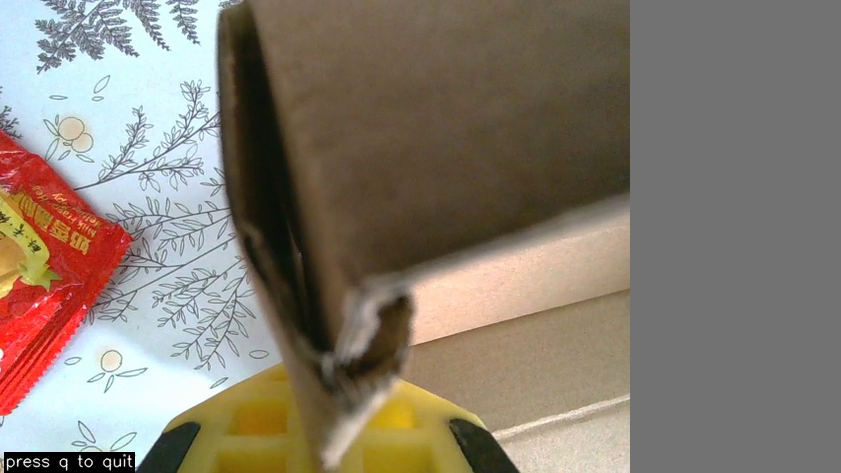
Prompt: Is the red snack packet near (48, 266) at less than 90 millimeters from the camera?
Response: no

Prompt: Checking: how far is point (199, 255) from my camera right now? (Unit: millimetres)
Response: 154

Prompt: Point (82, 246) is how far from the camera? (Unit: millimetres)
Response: 141

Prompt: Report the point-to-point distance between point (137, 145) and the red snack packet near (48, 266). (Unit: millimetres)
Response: 57

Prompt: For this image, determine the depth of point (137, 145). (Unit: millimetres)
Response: 156

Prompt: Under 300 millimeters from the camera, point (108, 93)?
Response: yes

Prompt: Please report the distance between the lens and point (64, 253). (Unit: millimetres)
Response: 142

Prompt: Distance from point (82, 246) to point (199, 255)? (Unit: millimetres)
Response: 42

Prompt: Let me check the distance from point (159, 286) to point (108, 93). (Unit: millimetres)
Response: 82

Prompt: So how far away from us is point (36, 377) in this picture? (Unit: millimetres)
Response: 141

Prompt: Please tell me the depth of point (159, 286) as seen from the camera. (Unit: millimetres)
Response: 152

